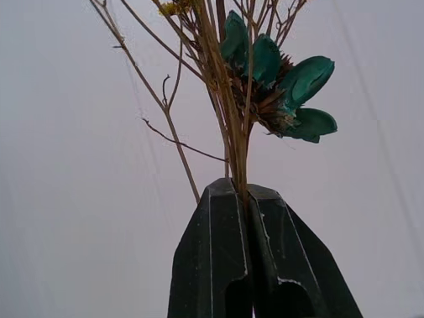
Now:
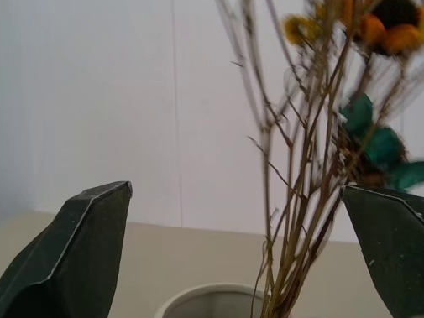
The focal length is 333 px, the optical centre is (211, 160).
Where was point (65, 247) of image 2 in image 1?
on the gripper
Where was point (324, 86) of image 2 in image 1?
moved
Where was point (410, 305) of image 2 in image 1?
on the gripper
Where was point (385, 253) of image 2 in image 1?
on the gripper
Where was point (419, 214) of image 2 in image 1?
on the gripper
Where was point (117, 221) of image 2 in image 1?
on the gripper
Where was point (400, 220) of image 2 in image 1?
on the gripper
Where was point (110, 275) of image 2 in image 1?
on the gripper
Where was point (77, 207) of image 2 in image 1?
on the gripper
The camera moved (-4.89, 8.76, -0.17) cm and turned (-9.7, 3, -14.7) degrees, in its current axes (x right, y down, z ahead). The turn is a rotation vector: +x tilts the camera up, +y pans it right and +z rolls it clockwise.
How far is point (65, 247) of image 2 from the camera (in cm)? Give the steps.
In image 1: it moves with the camera, so can't triangulate
Depth by eye ~ 6.3 cm
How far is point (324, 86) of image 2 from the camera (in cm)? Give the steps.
In image 1: it moved, so can't triangulate
Depth by eye ~ 16.7 cm
